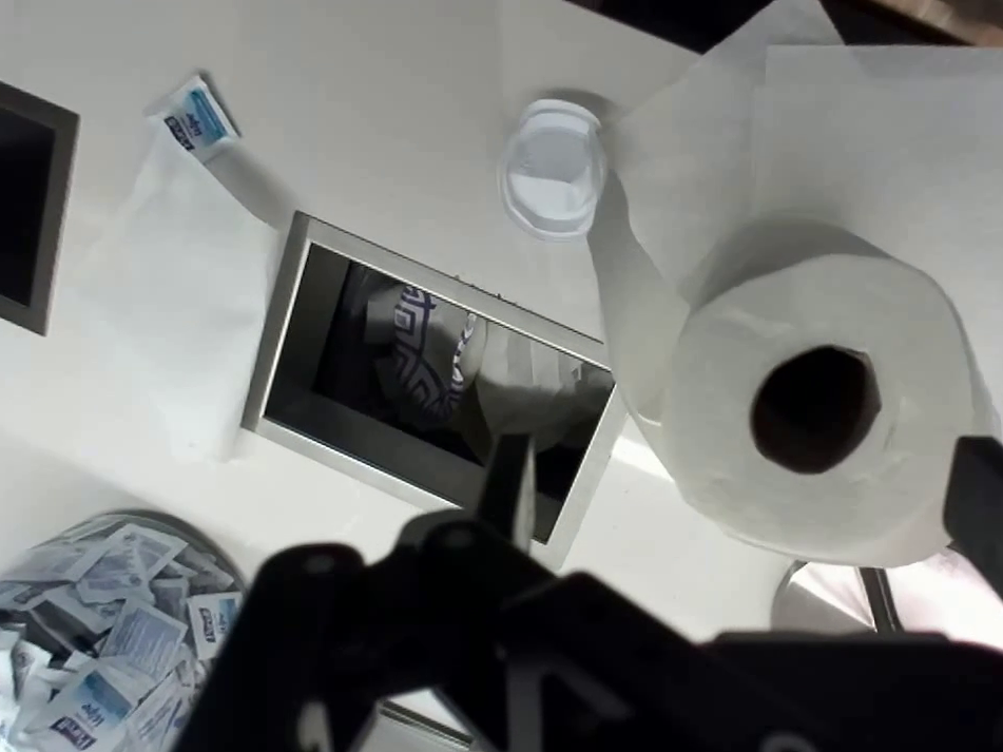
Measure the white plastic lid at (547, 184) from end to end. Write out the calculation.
Real span ≈ 9.0 cm
Edge pixels: (533, 234), (572, 104)
Span in pixels = √((572 − 533)² + (234 − 104)²) = 136 px
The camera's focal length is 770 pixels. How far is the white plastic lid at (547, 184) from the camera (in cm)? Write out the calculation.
Depth = focal length × real span ÷ span in pixels = 770 × 9.0 ÷ 136 = 51.0 cm
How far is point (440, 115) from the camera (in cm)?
54.0
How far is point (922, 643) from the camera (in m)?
0.096
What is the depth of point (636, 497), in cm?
59.4
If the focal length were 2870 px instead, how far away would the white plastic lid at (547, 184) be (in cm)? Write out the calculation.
Depth = focal length × real span ÷ span in pixels = 2870 × 9.0 ÷ 136 = 189.9 cm
